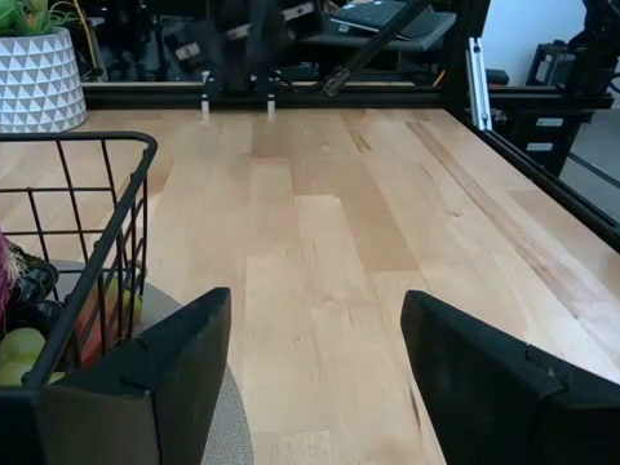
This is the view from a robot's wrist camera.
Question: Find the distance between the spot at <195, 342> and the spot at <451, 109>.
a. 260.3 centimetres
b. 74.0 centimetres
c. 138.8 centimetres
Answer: b.

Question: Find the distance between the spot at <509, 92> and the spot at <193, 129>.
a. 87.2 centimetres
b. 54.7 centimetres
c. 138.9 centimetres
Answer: b.

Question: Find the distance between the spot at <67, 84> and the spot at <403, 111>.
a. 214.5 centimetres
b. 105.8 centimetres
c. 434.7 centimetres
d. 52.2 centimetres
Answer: d.

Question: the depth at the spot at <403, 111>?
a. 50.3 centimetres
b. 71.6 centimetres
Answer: b.

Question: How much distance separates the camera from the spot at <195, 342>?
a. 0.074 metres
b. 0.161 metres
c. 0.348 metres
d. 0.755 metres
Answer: a.

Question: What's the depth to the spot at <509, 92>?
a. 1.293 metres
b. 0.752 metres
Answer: b.

